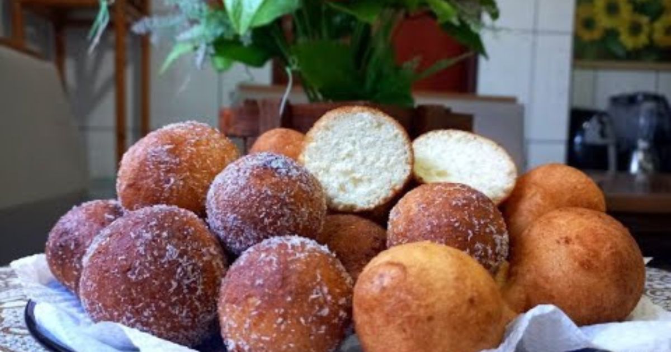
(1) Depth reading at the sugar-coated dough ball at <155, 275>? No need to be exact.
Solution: Looks like 407 mm.
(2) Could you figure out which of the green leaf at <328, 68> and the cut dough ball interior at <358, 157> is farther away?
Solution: That's the green leaf.
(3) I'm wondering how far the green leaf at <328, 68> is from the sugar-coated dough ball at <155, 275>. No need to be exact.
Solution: roughly 293 mm
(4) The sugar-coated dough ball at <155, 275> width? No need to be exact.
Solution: Somewhere near 53 mm.
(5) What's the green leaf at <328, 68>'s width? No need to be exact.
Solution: 34 mm
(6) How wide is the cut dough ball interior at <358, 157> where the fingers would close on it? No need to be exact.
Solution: Approximately 48 mm.
